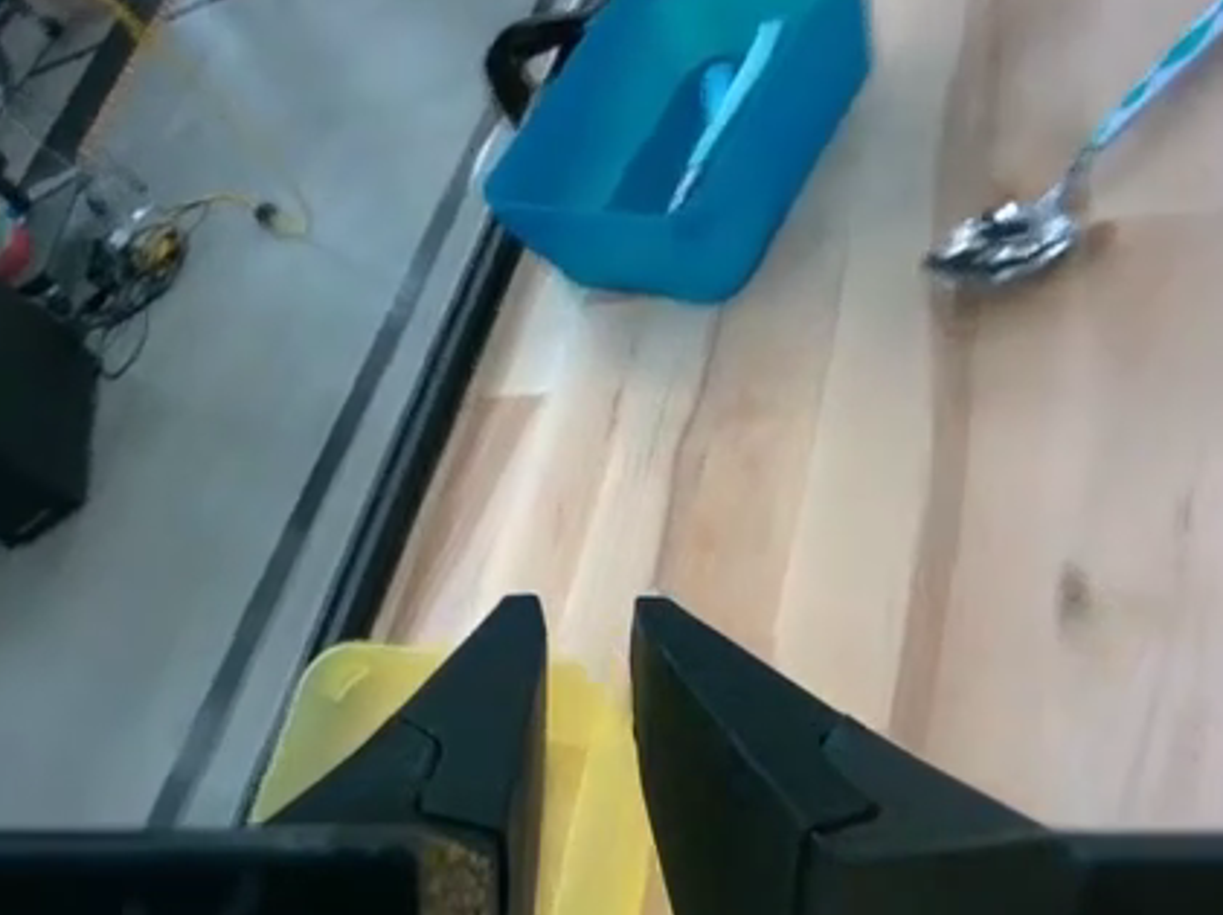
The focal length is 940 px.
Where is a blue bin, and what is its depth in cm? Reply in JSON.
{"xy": [594, 161], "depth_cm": 49.5}
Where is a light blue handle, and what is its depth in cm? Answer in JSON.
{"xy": [1221, 21], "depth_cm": 36.0}
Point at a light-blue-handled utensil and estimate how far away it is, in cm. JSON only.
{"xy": [1012, 242], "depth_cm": 35.1}
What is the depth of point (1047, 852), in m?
0.038
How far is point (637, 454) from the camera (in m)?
0.407
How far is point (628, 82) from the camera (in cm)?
50.2
